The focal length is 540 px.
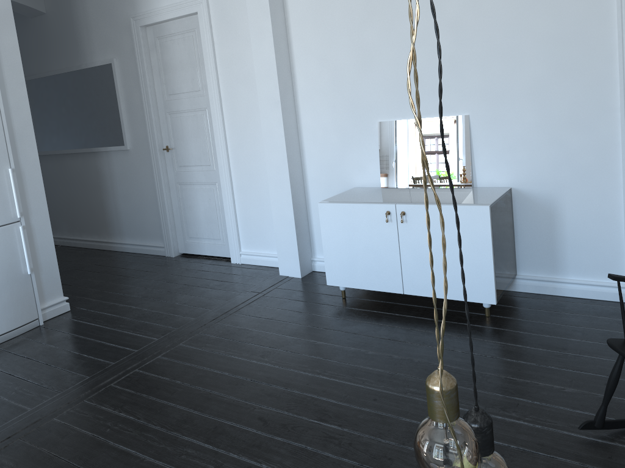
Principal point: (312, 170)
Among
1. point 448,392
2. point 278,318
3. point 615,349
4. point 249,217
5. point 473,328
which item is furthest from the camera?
point 249,217

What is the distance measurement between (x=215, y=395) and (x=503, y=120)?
2455mm

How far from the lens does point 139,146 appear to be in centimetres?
561

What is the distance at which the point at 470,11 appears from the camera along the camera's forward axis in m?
3.57

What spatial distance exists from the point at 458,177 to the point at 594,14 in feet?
4.28

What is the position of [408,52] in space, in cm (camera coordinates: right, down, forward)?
(68, -84, 385)

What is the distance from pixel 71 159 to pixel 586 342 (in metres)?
5.60

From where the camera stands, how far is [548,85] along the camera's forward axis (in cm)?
339

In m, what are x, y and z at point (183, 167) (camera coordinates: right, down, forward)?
(-1.30, -0.03, 5.39)

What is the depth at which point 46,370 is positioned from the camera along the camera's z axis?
10.8ft

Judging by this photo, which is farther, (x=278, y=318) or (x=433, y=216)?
(x=278, y=318)

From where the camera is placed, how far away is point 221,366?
122 inches

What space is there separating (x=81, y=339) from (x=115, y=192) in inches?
98.9

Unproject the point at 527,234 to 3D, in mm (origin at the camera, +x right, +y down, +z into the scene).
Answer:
(1444, 437, 3618)

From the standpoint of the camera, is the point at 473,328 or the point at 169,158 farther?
the point at 169,158

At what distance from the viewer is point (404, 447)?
7.29 ft

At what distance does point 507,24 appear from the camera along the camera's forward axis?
346cm

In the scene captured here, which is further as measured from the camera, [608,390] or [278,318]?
[278,318]

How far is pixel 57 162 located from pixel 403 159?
14.8ft

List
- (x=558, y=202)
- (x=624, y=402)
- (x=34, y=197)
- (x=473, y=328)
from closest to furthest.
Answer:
(x=624, y=402), (x=473, y=328), (x=558, y=202), (x=34, y=197)

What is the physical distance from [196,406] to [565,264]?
8.04ft

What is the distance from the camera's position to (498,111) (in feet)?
11.8

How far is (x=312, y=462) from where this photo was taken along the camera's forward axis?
7.19 ft
